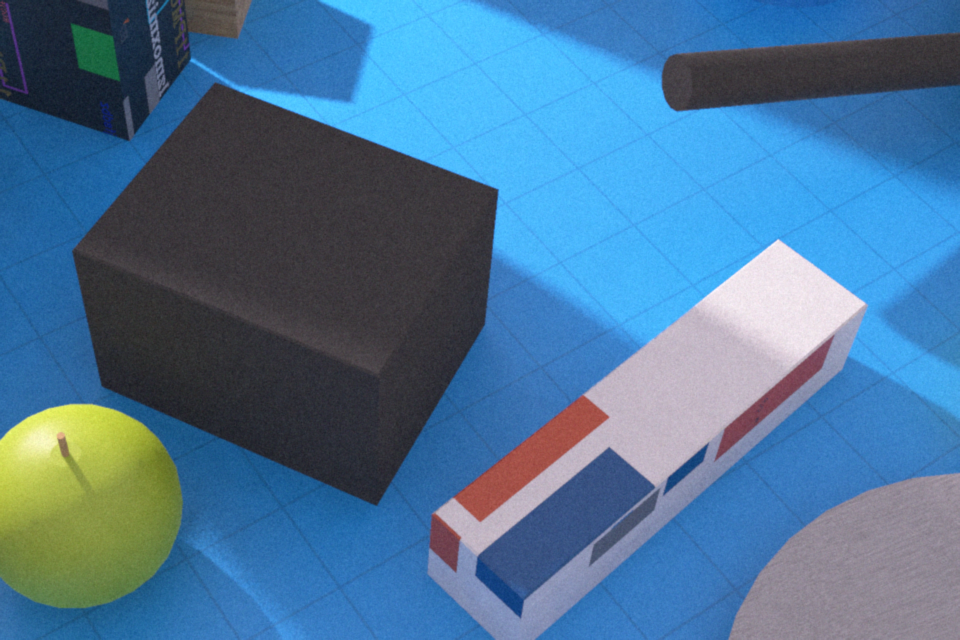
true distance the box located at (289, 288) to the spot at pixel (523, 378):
0.116 meters.
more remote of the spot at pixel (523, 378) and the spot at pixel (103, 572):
The spot at pixel (523, 378).
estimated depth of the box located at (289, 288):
0.508 meters.
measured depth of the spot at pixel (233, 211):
0.527 meters.
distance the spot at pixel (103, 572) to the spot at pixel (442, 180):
0.173 meters.
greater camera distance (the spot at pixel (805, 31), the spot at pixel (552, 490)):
The spot at pixel (805, 31).
